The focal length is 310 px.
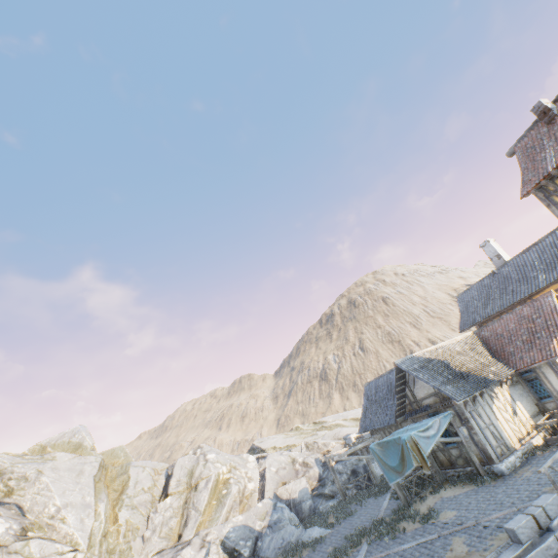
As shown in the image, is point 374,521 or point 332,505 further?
point 332,505

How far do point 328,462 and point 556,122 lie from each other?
22788mm

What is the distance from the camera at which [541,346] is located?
1605 cm

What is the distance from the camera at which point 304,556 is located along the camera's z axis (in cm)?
1470

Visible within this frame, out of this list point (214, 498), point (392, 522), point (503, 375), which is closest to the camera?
point (392, 522)

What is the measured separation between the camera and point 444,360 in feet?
59.1

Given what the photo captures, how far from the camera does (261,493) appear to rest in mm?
22833

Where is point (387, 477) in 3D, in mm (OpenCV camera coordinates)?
(5455, 10008, 15144)

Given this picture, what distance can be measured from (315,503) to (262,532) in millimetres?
4968

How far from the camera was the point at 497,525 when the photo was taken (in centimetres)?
986

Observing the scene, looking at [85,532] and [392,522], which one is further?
[85,532]

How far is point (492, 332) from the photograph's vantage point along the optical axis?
19.7 meters

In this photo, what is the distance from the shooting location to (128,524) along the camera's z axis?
20246 mm

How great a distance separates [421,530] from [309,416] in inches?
2810

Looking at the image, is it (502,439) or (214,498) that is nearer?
(502,439)

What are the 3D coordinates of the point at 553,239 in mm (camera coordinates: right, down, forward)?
(18552, -2632, 20510)

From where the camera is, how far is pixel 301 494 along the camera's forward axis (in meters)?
22.4

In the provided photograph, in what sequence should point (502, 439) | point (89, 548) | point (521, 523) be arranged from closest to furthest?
1. point (521, 523)
2. point (502, 439)
3. point (89, 548)

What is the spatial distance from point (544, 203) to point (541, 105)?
4.41 m

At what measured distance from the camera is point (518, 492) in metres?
11.3

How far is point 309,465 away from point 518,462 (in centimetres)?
1628

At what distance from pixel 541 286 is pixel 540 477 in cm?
1283

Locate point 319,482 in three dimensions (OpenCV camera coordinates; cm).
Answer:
(324, 1593, 2368)
